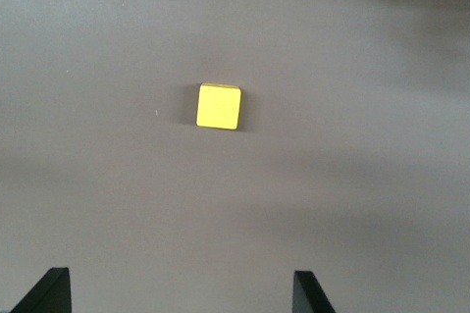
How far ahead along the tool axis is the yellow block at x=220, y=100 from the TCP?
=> approx. 0.305 metres
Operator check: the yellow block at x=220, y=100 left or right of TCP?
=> right
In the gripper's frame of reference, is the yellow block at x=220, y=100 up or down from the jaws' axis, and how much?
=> up 0.075 metres
